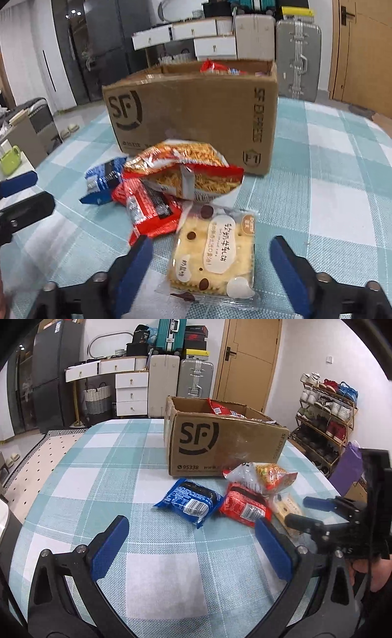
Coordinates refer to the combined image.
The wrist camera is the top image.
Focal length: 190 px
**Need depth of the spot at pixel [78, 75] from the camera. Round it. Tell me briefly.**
That's 252 cm.

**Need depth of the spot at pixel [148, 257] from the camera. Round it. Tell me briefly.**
That's 10 cm.

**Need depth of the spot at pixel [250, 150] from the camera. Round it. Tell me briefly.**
That's 20 cm.

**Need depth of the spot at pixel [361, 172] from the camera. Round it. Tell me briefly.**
That's 21 cm.

